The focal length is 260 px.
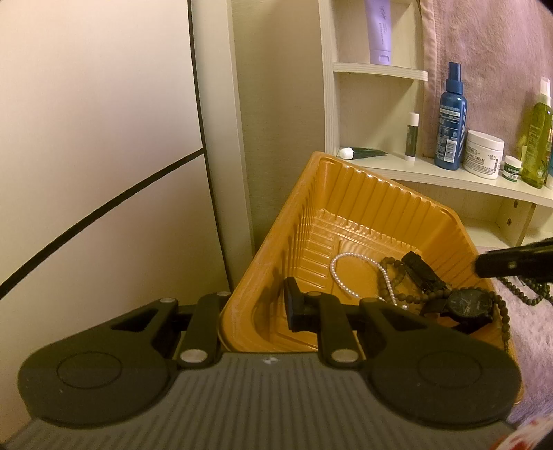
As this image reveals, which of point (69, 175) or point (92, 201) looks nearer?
point (69, 175)

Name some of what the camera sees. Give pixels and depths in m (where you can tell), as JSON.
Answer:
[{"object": "black watch", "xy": [470, 306]}, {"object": "white cream jar", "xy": [484, 154], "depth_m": 0.258}, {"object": "orange plastic tray", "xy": [348, 193], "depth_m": 0.308}, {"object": "shelf", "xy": [449, 177], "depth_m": 0.277}, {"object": "green bead necklace", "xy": [528, 290]}, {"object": "green tube", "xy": [362, 152], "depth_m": 0.342}]

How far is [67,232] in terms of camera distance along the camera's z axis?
0.21 metres

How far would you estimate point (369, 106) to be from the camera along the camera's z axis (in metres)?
0.35

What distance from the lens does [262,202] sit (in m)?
0.51

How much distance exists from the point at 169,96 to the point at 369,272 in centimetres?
34.6

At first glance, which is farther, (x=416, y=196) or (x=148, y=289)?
(x=148, y=289)

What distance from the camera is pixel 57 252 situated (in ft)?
0.67

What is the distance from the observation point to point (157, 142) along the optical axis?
0.32 metres

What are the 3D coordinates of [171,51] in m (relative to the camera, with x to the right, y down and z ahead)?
(-0.145, -0.244, 0.297)

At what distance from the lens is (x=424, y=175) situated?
0.946 ft

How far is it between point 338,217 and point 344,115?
17.2 cm

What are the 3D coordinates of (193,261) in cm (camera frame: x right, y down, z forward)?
(-13.8, 7.4, 44.0)

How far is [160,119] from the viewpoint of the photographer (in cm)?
31.8

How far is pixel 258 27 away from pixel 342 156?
0.842 feet

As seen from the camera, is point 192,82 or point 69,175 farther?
point 192,82

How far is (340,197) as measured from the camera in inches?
12.28

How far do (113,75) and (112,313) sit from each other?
298mm
